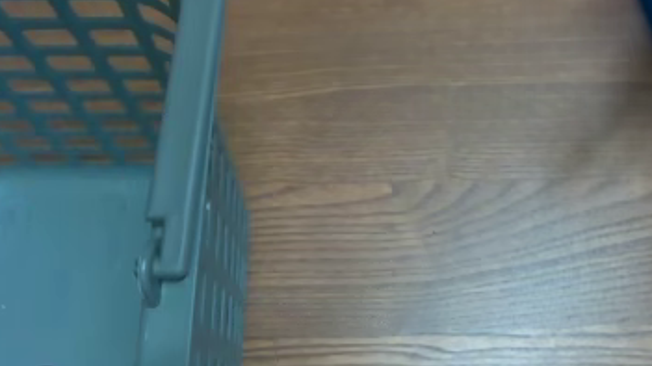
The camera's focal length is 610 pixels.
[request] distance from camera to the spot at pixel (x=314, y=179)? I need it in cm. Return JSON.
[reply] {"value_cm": 50.1}
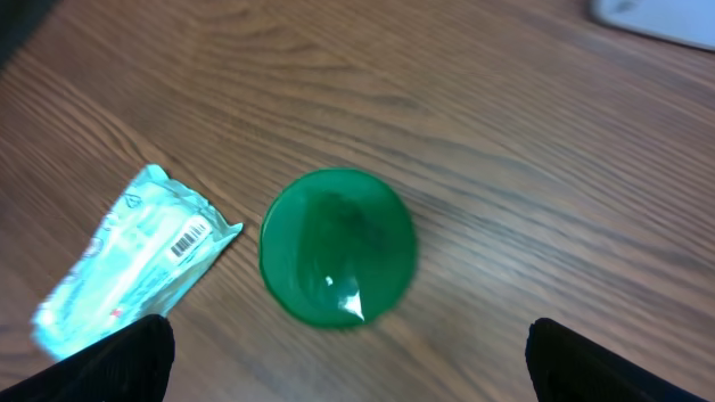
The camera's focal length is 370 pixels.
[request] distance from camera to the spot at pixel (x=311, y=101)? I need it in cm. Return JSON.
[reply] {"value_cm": 25.3}
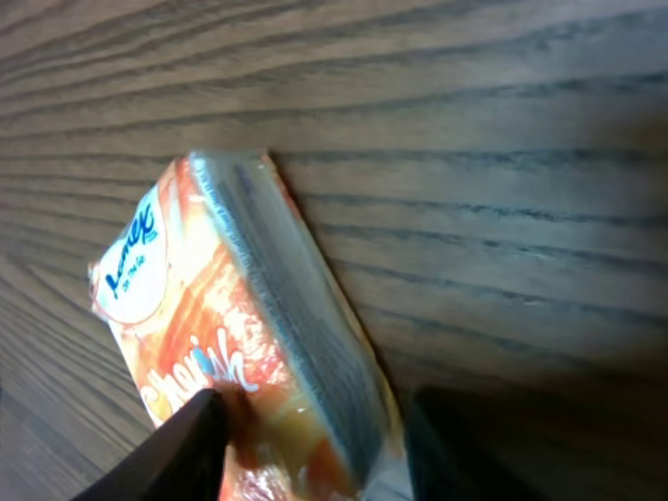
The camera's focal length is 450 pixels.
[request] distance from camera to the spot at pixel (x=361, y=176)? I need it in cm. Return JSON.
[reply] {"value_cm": 9.6}
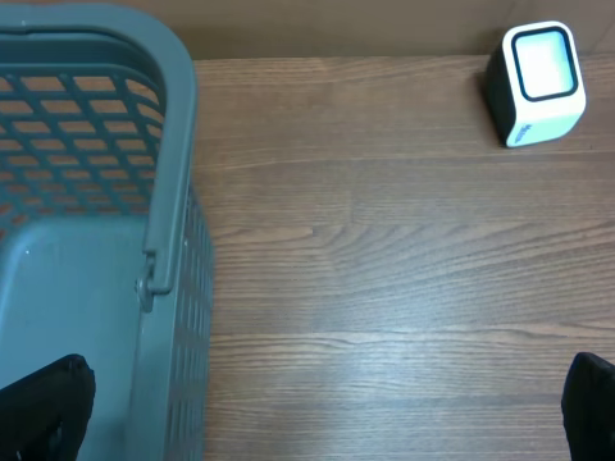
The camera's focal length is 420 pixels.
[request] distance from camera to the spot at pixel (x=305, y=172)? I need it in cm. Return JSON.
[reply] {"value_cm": 52.1}
